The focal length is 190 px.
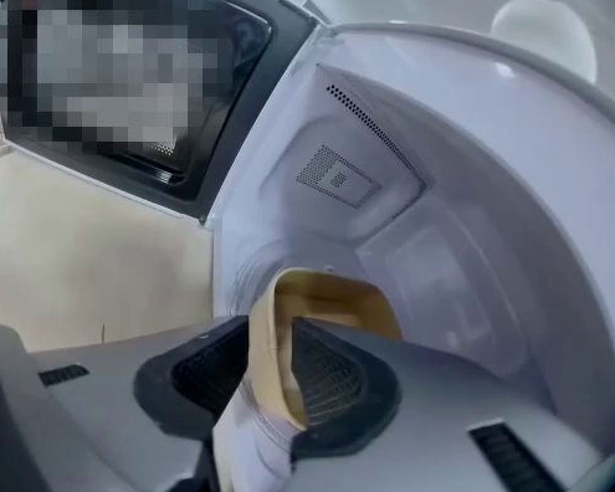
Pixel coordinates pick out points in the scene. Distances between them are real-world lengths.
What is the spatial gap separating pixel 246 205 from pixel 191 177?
71mm

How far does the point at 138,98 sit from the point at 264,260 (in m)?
0.216

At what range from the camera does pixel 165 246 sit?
0.179 metres

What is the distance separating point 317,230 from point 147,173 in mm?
245

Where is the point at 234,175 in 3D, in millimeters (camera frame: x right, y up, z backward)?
(-76, 73, -177)

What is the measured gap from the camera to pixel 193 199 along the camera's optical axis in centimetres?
19.1

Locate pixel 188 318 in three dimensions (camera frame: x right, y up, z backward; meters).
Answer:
(-0.119, -0.078, -0.164)

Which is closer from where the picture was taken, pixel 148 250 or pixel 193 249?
pixel 148 250

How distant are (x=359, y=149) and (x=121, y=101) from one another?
0.252 meters

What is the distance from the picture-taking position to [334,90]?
12.4 cm

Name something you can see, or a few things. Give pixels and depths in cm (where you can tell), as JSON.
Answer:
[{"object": "food container", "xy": [339, 293], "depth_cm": 22.5}, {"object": "microwave", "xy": [442, 271]}]

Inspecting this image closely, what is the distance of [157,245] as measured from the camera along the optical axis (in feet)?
0.563

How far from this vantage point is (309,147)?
17.6 centimetres

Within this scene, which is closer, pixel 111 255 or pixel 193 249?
pixel 111 255

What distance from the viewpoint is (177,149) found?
0.148 metres

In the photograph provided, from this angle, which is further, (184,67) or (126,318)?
(126,318)

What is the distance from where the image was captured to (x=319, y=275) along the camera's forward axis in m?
0.185

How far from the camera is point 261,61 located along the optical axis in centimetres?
10.2
